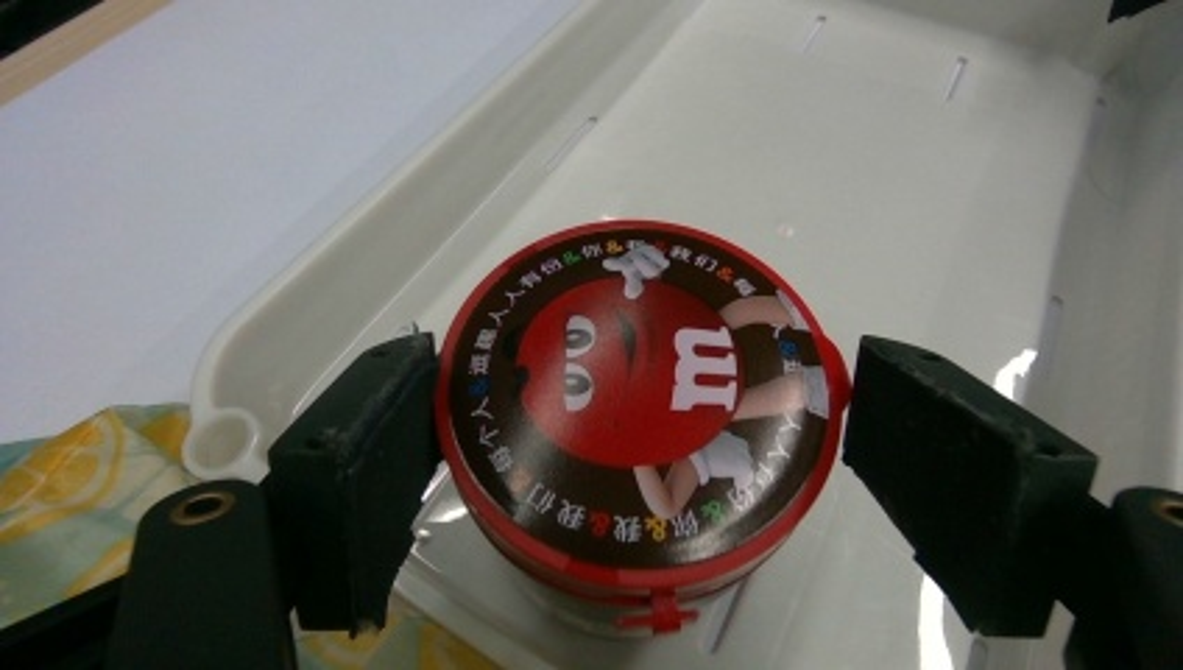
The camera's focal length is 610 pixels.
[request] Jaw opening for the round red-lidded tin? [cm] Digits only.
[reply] 5.8
